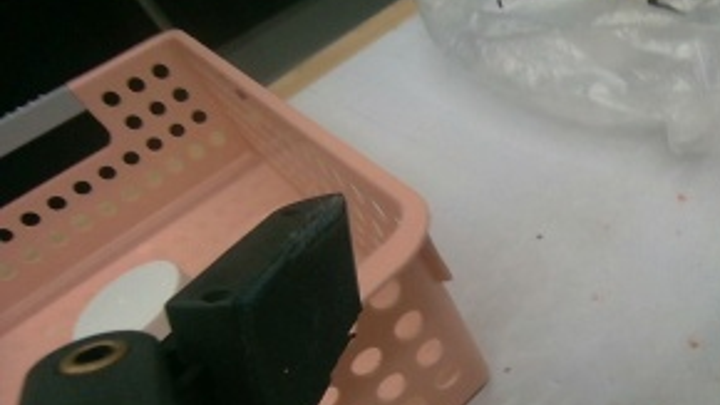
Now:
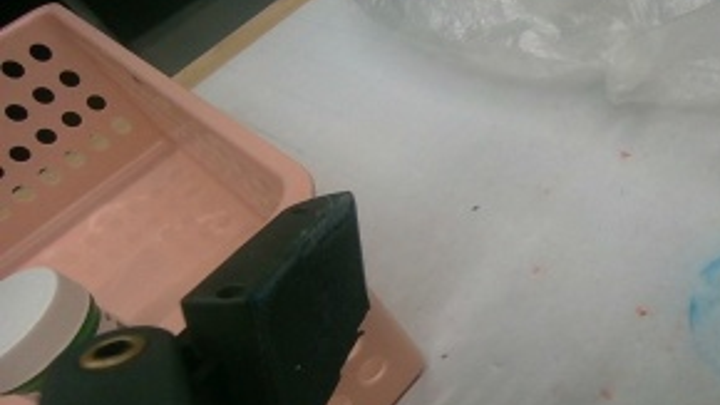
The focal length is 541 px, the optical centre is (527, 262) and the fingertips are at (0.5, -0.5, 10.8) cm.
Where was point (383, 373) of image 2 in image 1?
[455, 380]
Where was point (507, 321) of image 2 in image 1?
[567, 343]
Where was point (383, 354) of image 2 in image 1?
[456, 363]
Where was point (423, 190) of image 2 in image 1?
[491, 217]
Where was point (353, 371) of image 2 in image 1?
[432, 376]
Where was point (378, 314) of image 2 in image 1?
[448, 327]
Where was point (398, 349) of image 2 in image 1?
[467, 360]
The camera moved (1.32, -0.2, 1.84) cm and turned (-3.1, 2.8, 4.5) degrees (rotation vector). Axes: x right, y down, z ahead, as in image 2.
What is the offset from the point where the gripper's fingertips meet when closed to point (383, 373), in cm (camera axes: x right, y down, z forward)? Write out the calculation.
Same point in image 1: (455, 380)
Lens distortion: small
Without the rotation = (455, 380) rotated by (3.1, -2.8, -4.5) degrees = (437, 357)
Shift in x = 437 - 383 = 54 px
Pixels from centre = 437 - 527 = -90 px
Depth = (focal length × move right - pixels from centre × move ahead) / shift = (541 × 1.32 - (-90) × 1.84) / 54 = (714.12 - (-165.6)) / 54 = 879.72 / 54 = 16.3 cm
Right of the camera = (x - centre x) × depth / focal length = (383 - 527) × 16.3 / 541 = -4.3 cm
Down from the camera = (y - centre y) × depth / focal length = (373 - 262) × 16.3 / 541 = 3.3 cm
From the fingertips = (right, down, depth) - fingertips = (-4.3, 3.3, 16.3) - (0.5, -0.5, 10.8) = (-4.8, 3.8, 5.5) cm
Between the fingers? no
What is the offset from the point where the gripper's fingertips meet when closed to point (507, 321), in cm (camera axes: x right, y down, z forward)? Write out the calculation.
Same point in image 1: (567, 343)
Lens distortion: small
Without the rotation = (567, 343) rotated by (3.1, -2.8, -4.5) degrees = (545, 311)
Shift in x = 545 - 507 = 38 px
Pixels from centre = 545 - 527 = 18 px
Depth = (focal length × move right - pixels from centre × move ahead) / shift = (541 × 1.32 - 18 × 1.84) / 38 = (714.12 - 33.12) / 38 = 681 / 38 = 17.9 cm
Right of the camera = (x - centre x) × depth / focal length = (507 - 527) × 17.9 / 541 = -0.7 cm
Down from the camera = (y - centre y) × depth / focal length = (321 - 262) × 17.9 / 541 = 2.0 cm
From the fingertips = (right, down, depth) - fingertips = (-0.7, 2.0, 17.9) - (0.5, -0.5, 10.8) = (-1.2, 2.5, 7.1) cm
Between the fingers? no
